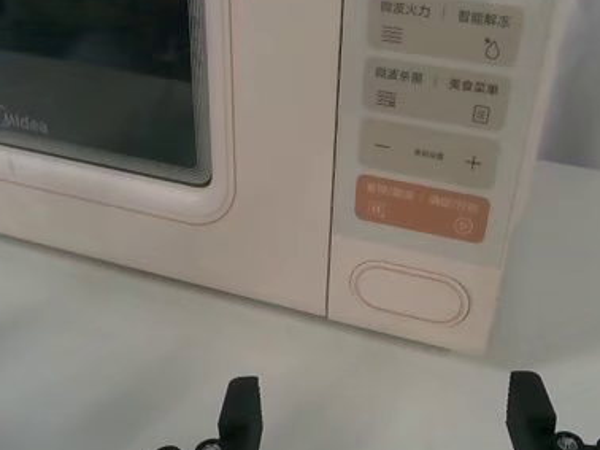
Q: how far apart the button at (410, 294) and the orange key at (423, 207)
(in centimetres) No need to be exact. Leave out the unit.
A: 5
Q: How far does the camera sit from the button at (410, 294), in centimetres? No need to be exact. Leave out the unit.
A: 30
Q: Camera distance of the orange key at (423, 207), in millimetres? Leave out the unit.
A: 276
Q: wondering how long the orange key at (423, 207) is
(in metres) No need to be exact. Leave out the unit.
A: 0.06
